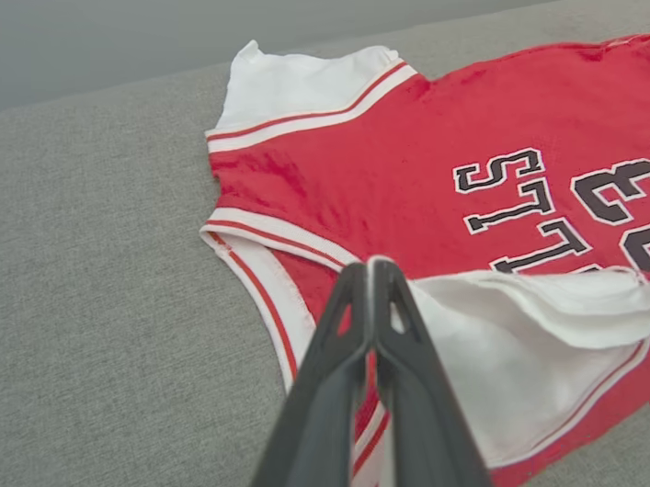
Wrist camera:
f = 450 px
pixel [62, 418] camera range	21 centimeters
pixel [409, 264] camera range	25 centimeters
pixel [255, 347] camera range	22 centimeters
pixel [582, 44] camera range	36 centimeters
